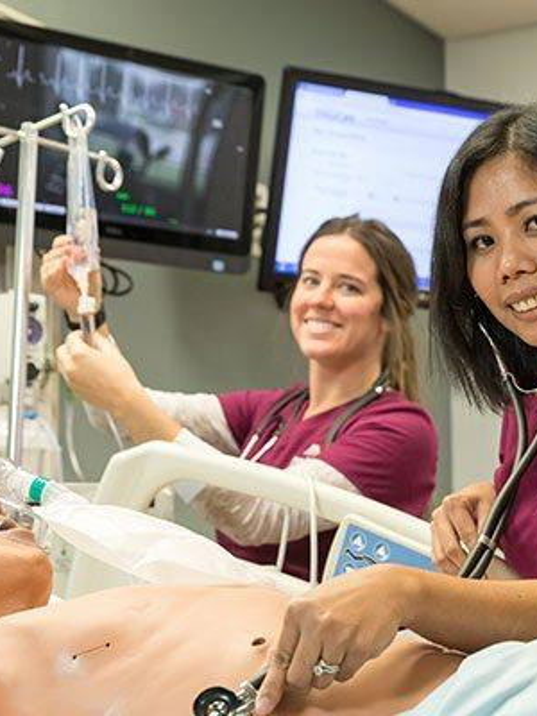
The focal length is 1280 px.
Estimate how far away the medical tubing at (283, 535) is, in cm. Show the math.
Endpoints: (287, 507), (279, 571)
True span ≈ 10.8 cm
Apparent span = √((287 - 279)² + (571 - 507)²) = 64 px
Distance = focal length · true span / apparent span = 1280 · 10.8 / 64 = 216.0 cm
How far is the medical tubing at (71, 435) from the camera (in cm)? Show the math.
Endpoints: (66, 400), (78, 480)
True span ≈ 18.9 cm
Apparent span = √((78 - 66)² + (480 - 400)²) = 81 px
Distance = focal length · true span / apparent span = 1280 · 18.9 / 81 = 298.7 cm
